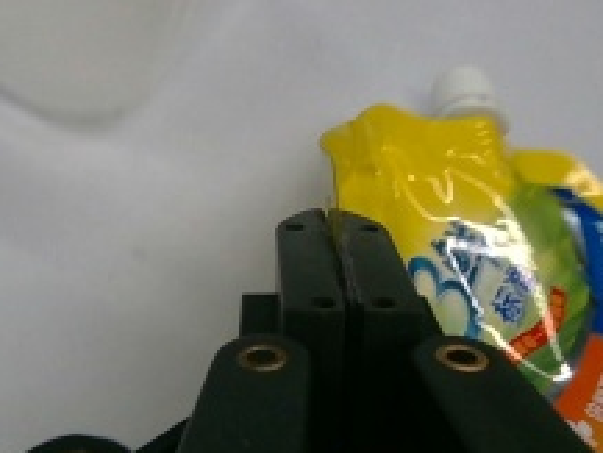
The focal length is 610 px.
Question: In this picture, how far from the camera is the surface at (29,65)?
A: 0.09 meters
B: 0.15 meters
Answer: B

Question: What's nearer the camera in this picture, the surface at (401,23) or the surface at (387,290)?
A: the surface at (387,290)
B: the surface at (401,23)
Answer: A

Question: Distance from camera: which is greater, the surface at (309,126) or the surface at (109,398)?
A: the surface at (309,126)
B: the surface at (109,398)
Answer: A

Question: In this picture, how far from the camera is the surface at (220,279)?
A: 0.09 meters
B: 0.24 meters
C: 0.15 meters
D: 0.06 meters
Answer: C

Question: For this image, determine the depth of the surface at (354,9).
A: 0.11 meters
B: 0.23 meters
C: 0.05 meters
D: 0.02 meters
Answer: B

